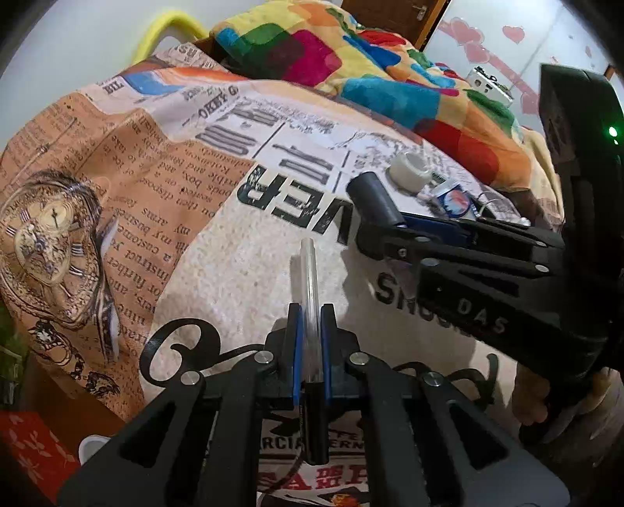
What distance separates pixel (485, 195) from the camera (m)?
Pixel (485, 195) is at a depth of 0.261 m.
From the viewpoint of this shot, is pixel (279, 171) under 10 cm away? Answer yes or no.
no
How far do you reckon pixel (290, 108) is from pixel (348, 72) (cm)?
Straight-line distance, pixel (290, 108) to pixel (348, 72): 26.3 cm.
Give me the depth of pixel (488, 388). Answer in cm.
The z-distance from the camera to pixel (488, 388) is 13.4 cm.
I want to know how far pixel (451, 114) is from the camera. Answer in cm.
The distance between the lens and pixel (451, 114) is 30.8 cm.
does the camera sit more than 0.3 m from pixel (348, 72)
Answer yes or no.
yes
